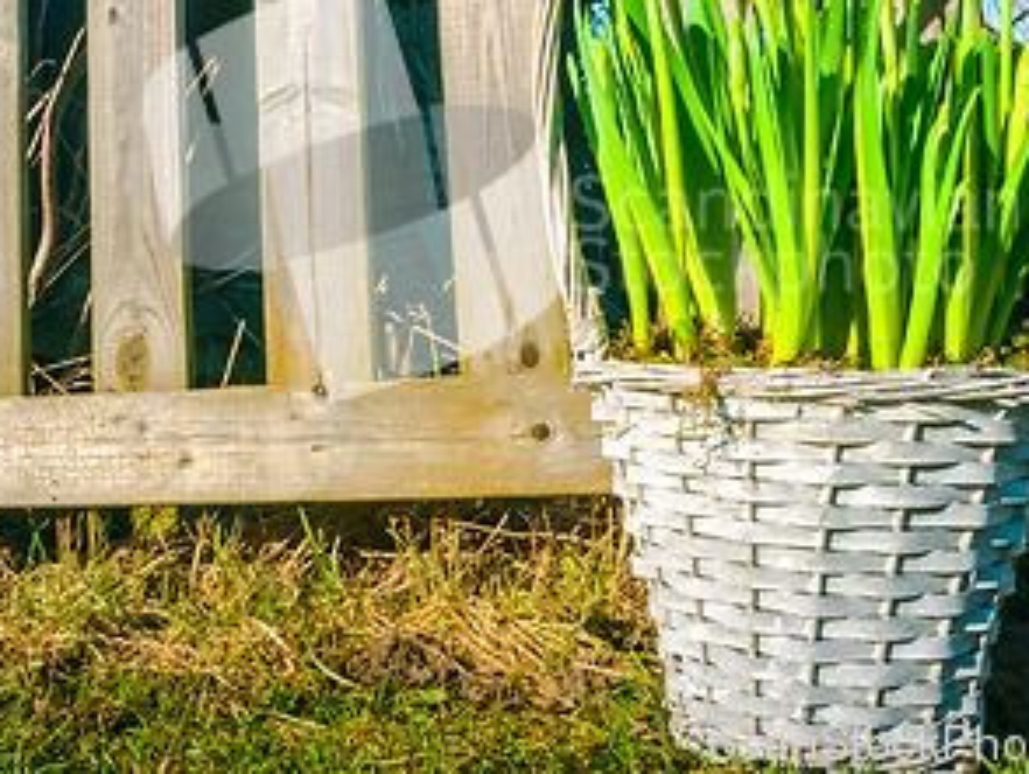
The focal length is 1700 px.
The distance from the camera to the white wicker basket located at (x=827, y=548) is 732 mm.
